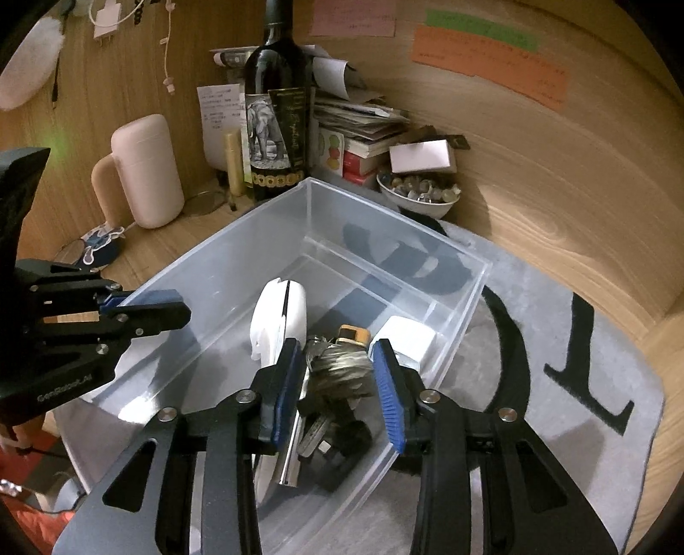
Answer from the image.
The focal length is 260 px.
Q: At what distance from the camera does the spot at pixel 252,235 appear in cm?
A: 18.7 cm.
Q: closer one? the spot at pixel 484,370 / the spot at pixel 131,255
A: The spot at pixel 484,370.
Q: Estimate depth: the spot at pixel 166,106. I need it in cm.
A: 25.3 cm.
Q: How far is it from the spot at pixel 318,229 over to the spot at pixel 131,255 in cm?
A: 24.9 cm.
